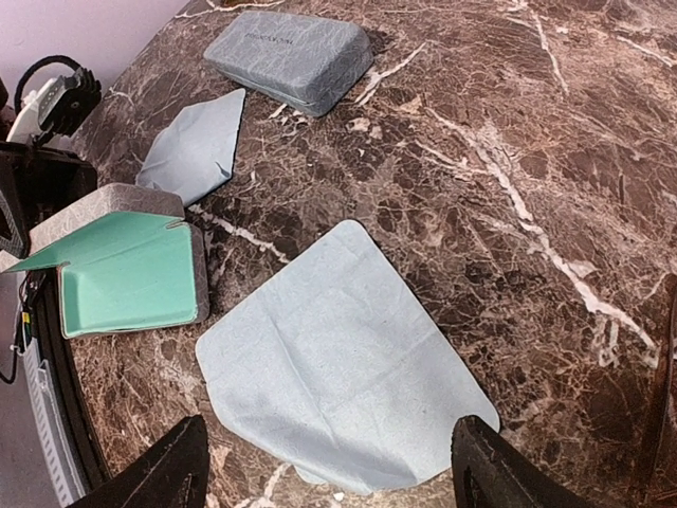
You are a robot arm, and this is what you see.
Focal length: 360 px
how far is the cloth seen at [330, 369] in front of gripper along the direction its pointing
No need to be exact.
around 7 cm
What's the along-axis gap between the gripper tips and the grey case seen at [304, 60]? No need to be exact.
around 19 cm
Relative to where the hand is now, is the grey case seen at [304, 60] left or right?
left
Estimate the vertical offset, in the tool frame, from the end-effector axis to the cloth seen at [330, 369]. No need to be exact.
4 cm down
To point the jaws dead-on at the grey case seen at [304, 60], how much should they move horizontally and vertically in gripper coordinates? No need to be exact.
2 cm to the left, 11 cm up
